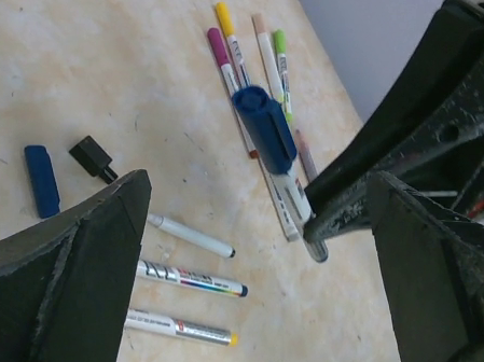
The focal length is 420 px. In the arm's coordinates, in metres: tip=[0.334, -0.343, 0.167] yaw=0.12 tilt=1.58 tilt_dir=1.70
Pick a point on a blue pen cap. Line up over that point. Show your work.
Blue pen cap: at (262, 115)
Where the gripper would land: (66, 287)
Gap right in the image ≈ -0.016 m, ignoring height (the point only appears right of the landing spot because of the viewpoint)
Gap up in the image ≈ 0.010 m
Image right, in the arm's axes = (cos(yaw), sin(yaw)) = (cos(0.12), sin(0.12)) = (0.993, 0.120)
Image up, in the arm's axes = (-sin(yaw), cos(yaw)) = (-0.120, 0.993)
Move = gap right * image right + gap up * image up = -0.016 * (0.993, 0.120) + 0.010 * (-0.120, 0.993) = (-0.017, 0.008) m
Target = tip + move = (0.334, -0.343) + (-0.017, 0.008) = (0.317, -0.335) m
Length of the move = sqrt((-0.017)^2 + 0.008^2) = 0.019 m
Already lined up (within 0.02 m)? 0.019 < 0.02, so yes
